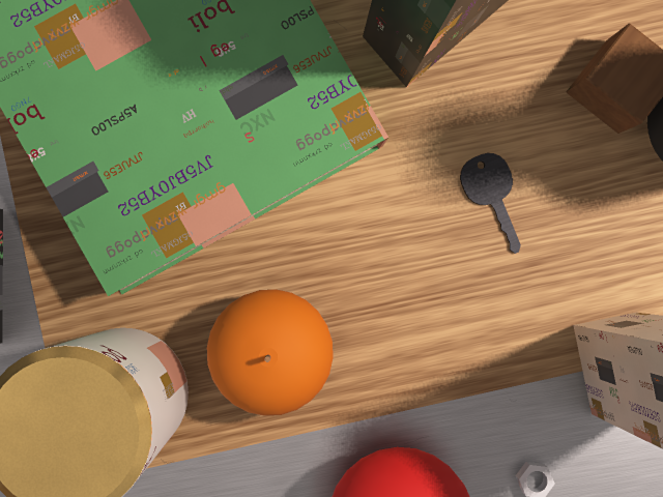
Q1. Which is the closer of the two, the nut located at column 544, row 485 or the can located at column 82, row 415?
A1. The can

Q2. How far does the block located at column 625, row 79 lie from the point of view of this shot?
A2. 444 millimetres

Q3. From the camera, how far is the key located at column 490, row 189?
A3. 473 millimetres

